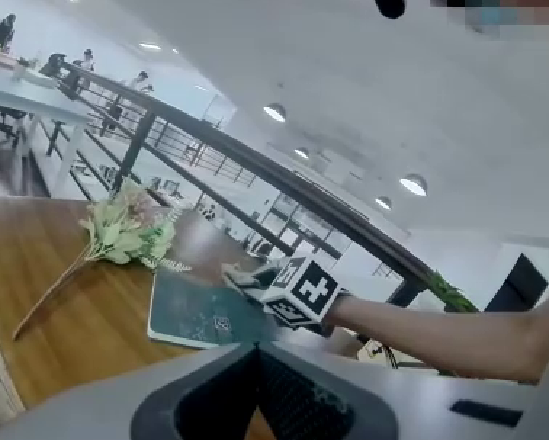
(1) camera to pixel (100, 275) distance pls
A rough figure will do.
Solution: 25 cm
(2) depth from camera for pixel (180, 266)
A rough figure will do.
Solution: 37 cm
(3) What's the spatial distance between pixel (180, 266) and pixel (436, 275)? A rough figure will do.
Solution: 53 cm
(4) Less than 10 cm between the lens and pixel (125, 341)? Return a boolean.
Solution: false
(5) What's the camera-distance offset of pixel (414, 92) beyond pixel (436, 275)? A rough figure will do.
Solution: 235 cm
